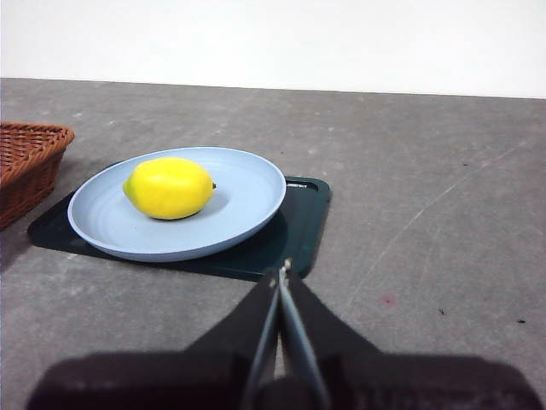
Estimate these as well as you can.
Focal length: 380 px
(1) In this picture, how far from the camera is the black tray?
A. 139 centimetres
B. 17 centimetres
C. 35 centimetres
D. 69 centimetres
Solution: C. 35 centimetres
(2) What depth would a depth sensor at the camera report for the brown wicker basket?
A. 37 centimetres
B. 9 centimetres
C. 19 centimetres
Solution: A. 37 centimetres
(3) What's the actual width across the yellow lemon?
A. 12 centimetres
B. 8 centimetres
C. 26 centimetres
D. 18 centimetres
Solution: B. 8 centimetres
